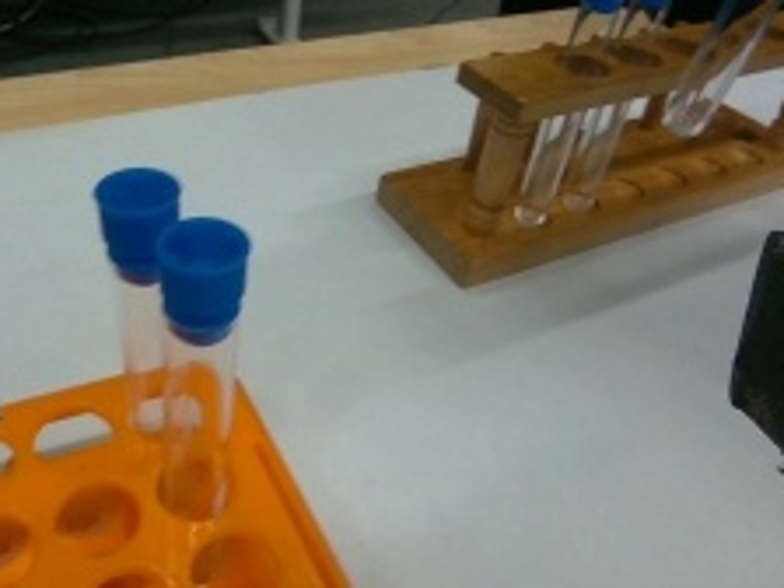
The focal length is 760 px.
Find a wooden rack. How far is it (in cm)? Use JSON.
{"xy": [680, 176], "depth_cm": 37.3}
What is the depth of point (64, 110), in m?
0.437
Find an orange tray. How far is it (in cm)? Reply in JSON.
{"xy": [57, 565], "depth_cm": 15.5}
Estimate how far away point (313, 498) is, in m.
0.228
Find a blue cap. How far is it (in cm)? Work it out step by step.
Pixel: (138, 194)
Endpoints: (138, 169), (138, 281)
Apparent span = 281 - 169 = 112 px
Physical span: about 2.2 cm
Distance = focal length * physical span / apparent span = 760 * 2.2 / 112 = 14.9 cm
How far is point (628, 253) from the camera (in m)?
0.341
